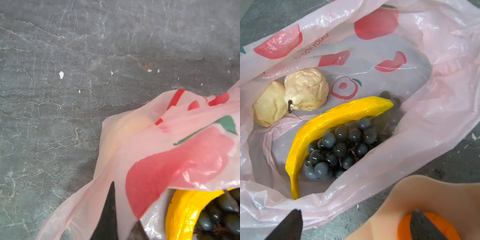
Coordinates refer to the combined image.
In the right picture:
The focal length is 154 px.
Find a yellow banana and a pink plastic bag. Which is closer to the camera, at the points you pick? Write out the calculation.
Yellow banana: at (331, 124), depth ≈ 23.3 cm
Pink plastic bag: at (456, 63), depth ≈ 15.1 cm
Comparison: 15.1 < 23.3
Closer: pink plastic bag
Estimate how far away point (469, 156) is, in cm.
21.1
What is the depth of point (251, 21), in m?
0.412
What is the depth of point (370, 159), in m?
0.164
